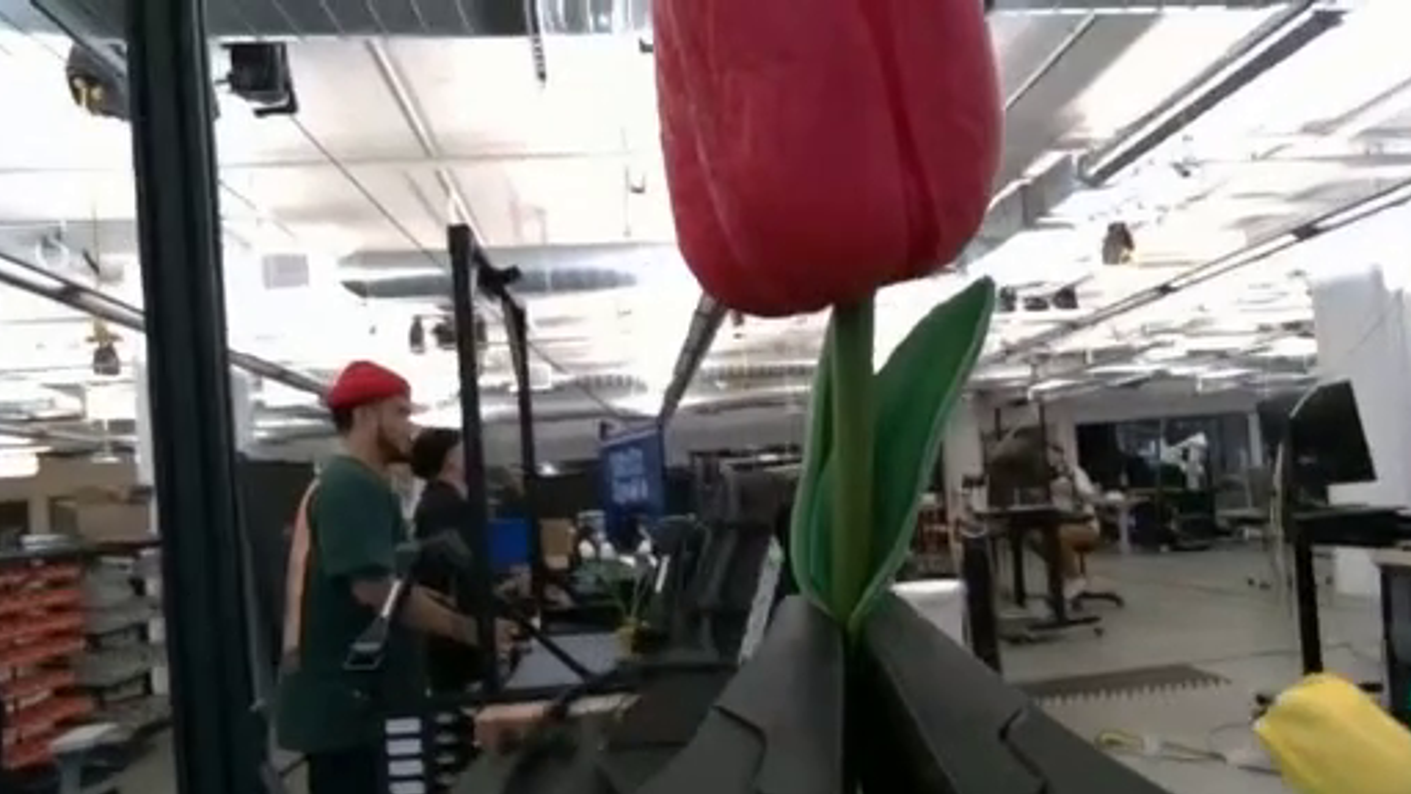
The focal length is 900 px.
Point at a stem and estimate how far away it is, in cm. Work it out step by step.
Position in the image: (855, 318)
Edge pixels: (851, 304), (851, 618)
Apparent span = 618 − 304 = 314 px
Physical span ≈ 3.4 cm
Distance from the camera = focal length × physical span ÷ apparent span = 900 × 3.4 ÷ 314 = 9.7 cm
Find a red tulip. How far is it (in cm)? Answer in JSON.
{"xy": [825, 95], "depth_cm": 8.4}
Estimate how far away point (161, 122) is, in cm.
52.5
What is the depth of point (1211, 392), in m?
5.690
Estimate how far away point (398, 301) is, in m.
5.443
